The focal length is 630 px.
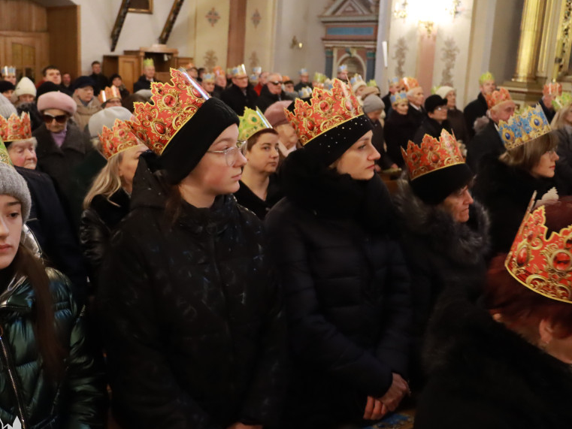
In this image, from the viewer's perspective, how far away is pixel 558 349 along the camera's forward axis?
1.59 m

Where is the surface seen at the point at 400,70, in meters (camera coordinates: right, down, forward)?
(2.81, -3.54, 15.54)

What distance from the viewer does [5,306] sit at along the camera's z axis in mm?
1797

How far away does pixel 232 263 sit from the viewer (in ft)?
6.94

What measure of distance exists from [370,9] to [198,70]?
5853 mm

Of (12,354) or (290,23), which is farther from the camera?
(290,23)

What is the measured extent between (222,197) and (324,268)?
56cm

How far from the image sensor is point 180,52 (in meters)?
17.7

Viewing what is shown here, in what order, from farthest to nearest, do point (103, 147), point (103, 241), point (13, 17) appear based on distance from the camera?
point (13, 17)
point (103, 147)
point (103, 241)

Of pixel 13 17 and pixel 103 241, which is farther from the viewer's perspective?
pixel 13 17

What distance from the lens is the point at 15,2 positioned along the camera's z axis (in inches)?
632

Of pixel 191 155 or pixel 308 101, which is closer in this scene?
pixel 191 155

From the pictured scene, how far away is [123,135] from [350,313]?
181 cm

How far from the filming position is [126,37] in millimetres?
16520

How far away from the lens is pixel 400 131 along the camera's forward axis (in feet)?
27.3

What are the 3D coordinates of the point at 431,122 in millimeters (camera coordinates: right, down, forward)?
(1711, -1077, 7405)

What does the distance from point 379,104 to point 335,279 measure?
619 cm

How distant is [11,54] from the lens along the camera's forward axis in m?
16.1

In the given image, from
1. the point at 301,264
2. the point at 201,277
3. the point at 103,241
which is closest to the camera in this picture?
the point at 201,277

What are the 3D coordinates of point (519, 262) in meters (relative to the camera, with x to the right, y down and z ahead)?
(0.61, 0.13, 1.65)

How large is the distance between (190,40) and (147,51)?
1954 mm

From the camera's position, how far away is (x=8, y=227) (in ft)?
6.13

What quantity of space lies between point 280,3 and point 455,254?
644 inches
